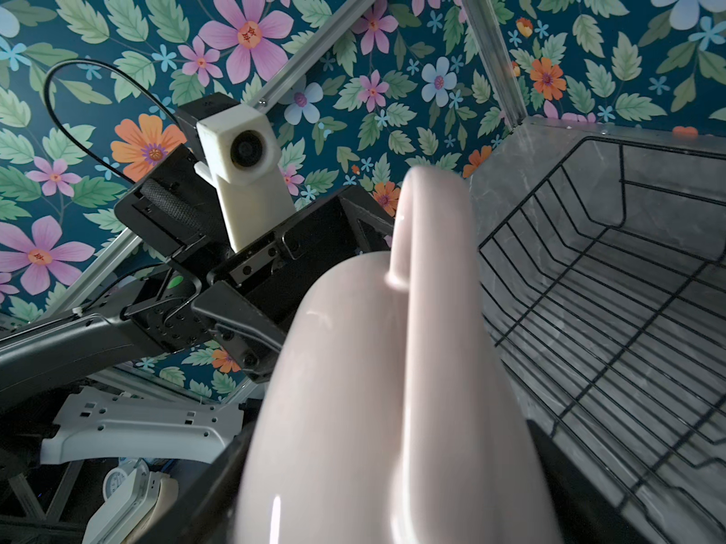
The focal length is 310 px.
Q1. Please identify which of point column 429, row 65 and point column 345, row 206 is nearest the camera.
A1. Point column 345, row 206.

Q2. Determine whether point column 231, row 226 is positioned farther from the camera than point column 699, row 189. Answer yes or no.
A2. No.

Q3. Measure how far point column 559, row 98 and point column 231, row 226 are from each other.
A3. Around 27.0 inches.

